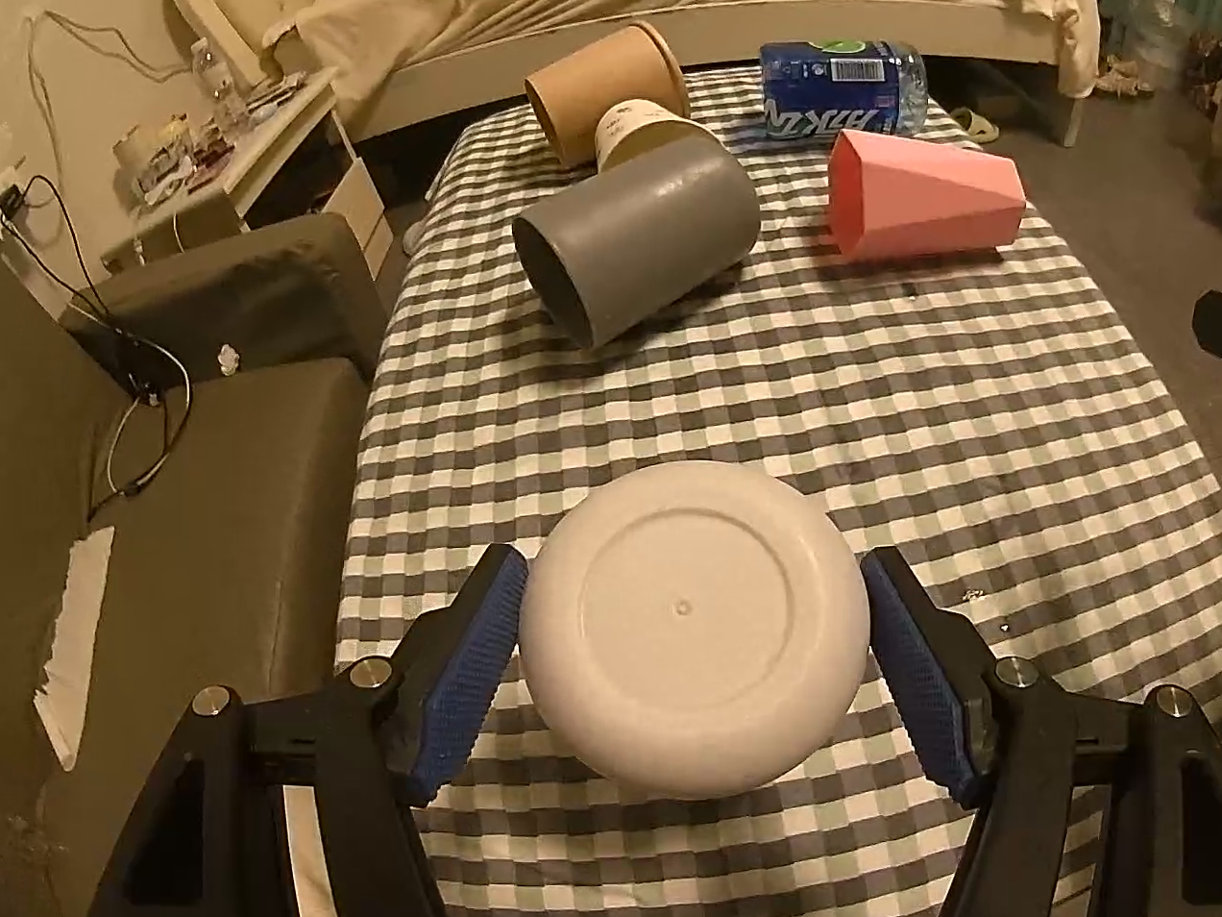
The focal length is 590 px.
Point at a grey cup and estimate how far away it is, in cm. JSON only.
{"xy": [630, 237], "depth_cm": 23.8}
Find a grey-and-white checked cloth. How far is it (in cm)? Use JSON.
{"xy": [972, 415], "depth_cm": 23.4}
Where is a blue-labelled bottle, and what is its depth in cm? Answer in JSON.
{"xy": [822, 89], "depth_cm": 33.6}
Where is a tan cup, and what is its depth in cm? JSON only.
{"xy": [630, 63], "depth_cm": 33.0}
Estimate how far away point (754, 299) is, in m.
0.28
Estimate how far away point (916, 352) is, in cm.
25.7
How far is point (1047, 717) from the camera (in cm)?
6.1
